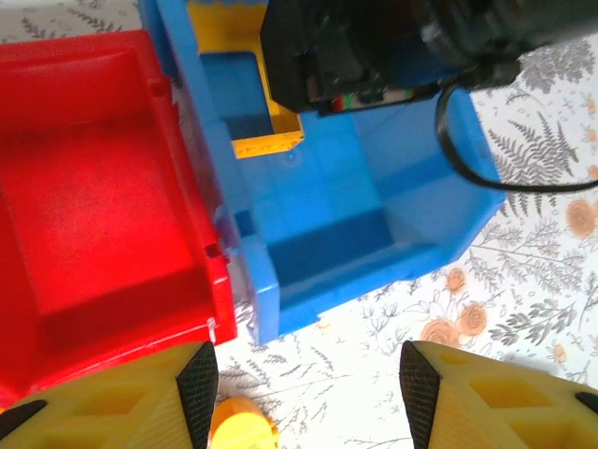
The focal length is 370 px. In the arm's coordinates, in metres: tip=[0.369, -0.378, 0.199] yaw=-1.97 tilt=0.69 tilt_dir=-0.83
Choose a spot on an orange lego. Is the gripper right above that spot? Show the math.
Orange lego: at (241, 426)
Spot straight below the gripper: (237, 318)
Offset right in the picture ≈ 0.006 m
Offset up in the picture ≈ -0.067 m
Picture right, in the arm's axes = (cos(yaw), sin(yaw)) = (cos(-1.97), sin(-1.97)) = (-0.389, -0.921)
Picture up, in the arm's axes = (-sin(yaw), cos(yaw)) = (0.921, -0.389)
Move = offset right * picture right + offset up * picture up = 0.006 * (-0.389, -0.921) + (-0.067) * (0.921, -0.389) = (-0.064, 0.021) m
Target = tip + move = (0.369, -0.378) + (-0.064, 0.021) = (0.305, -0.357) m
Length of the move = sqrt((-0.064)^2 + 0.021^2) = 0.067 m
Lined up (within 0.02 m)? 0.067 >= 0.02, so no
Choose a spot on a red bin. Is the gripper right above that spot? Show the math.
Red bin: at (93, 215)
Spot straight below the gripper: (237, 318)
Offset right in the picture ≈ -0.089 m
Offset up in the picture ≈ 0.067 m
Picture right, in the arm's axes = (cos(yaw), sin(yaw)) = (cos(-1.97), sin(-1.97)) = (-0.389, -0.921)
Picture up, in the arm's axes = (-sin(yaw), cos(yaw)) = (0.921, -0.389)
Move = offset right * picture right + offset up * picture up = -0.089 * (-0.389, -0.921) + 0.067 * (0.921, -0.389) = (0.096, 0.056) m
Target = tip + move = (0.369, -0.378) + (0.096, 0.056) = (0.465, -0.322) m
Length of the move = sqrt(0.096^2 + 0.056^2) = 0.111 m
Lined up (within 0.02 m)? 0.111 >= 0.02, so no
